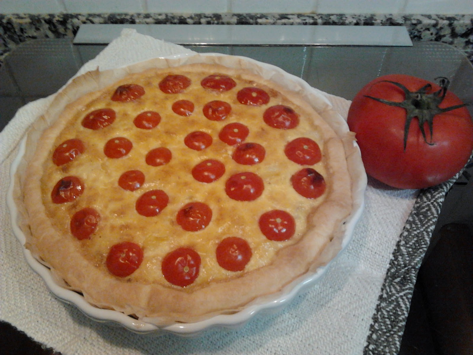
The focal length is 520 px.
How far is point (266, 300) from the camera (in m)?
0.37
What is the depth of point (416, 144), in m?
0.44
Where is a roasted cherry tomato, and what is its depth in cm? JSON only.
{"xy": [181, 266], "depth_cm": 38.6}
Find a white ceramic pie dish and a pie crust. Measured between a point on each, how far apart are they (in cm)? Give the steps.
White ceramic pie dish: pixel (254, 306), depth ≈ 36.1 cm
Pie crust: pixel (175, 184), depth ≈ 43.2 cm
Difference across the image ≈ 10.4 cm
Depth difference = 43.2 - 36.1 = 7.1 cm
Distance = √(difference across the image² + depth difference²) = √(10.4² + 7.1²) = 12.6 cm
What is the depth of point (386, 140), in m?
0.45
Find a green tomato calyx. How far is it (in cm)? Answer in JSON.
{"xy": [421, 105], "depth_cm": 44.1}
